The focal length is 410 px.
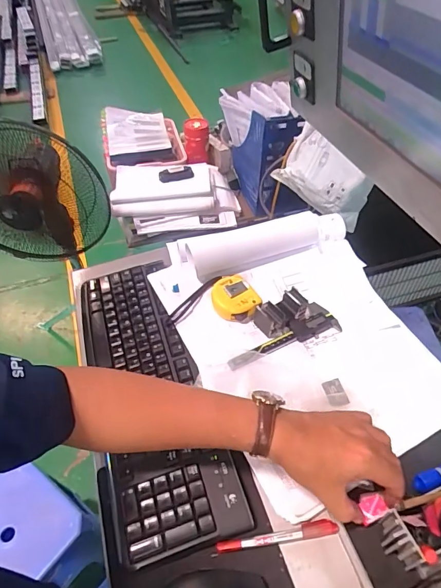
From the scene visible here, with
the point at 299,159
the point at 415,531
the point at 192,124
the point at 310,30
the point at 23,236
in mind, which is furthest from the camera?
the point at 192,124

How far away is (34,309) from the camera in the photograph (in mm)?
2236

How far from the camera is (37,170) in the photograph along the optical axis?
3.887ft

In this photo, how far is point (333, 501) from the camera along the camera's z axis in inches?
16.56

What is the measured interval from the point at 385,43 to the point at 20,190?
0.958 metres

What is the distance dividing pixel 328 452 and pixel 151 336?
309 mm

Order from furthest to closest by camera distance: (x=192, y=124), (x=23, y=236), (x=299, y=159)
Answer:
1. (x=192, y=124)
2. (x=23, y=236)
3. (x=299, y=159)

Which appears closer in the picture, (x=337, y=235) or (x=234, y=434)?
(x=234, y=434)

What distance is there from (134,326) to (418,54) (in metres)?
0.480

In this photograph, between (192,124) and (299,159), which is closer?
(299,159)

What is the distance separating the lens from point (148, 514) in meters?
0.456

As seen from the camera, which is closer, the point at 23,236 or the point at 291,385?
the point at 291,385

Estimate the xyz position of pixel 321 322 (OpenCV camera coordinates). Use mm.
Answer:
(151, 42, 617)

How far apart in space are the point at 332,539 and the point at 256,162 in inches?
42.62

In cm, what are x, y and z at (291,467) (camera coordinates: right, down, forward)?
(7.2, 17.8, 42.3)

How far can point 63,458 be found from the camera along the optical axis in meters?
1.560

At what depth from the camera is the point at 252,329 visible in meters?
0.621

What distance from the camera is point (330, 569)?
0.433m

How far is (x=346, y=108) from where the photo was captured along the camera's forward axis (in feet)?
1.793

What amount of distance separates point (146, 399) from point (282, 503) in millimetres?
199

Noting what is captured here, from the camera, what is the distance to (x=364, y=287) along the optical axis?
0.675 m

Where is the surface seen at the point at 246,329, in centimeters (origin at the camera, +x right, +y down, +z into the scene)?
(4.0, 5.4, 62.2)

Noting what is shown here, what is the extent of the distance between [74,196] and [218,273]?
75.9 cm
